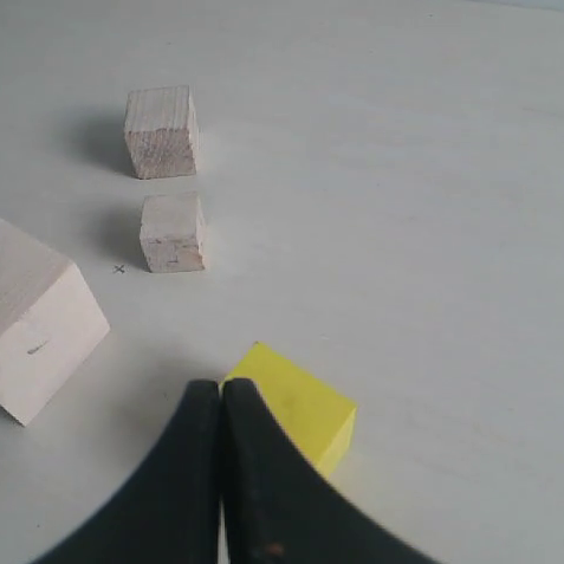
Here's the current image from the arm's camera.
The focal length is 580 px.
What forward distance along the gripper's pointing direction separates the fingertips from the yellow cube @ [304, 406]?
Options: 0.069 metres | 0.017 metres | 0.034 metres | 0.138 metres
0.138 metres
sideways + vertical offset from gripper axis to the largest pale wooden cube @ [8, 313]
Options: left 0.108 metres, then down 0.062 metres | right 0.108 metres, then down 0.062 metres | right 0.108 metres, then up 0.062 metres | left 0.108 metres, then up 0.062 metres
left 0.108 metres, then down 0.062 metres
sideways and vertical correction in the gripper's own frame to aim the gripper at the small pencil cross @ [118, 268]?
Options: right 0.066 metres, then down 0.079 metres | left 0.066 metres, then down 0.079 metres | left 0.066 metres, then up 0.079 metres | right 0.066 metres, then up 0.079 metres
left 0.066 metres, then down 0.079 metres
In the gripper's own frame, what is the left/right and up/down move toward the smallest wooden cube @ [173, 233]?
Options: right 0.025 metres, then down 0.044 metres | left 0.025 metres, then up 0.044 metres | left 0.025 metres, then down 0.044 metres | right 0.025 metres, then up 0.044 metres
left 0.025 metres, then down 0.044 metres
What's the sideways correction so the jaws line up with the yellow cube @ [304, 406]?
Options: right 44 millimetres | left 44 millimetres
right 44 millimetres
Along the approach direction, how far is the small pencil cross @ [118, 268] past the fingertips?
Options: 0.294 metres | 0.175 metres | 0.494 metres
0.294 metres
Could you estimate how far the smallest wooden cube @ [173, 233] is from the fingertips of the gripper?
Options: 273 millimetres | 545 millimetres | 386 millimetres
273 millimetres
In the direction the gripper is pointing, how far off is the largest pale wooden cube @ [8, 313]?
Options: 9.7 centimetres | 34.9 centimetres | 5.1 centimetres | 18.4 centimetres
18.4 centimetres
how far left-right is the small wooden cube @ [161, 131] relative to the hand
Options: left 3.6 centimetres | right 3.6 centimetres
left 3.6 centimetres
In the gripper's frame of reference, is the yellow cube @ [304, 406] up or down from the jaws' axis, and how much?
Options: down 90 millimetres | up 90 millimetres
down 90 millimetres
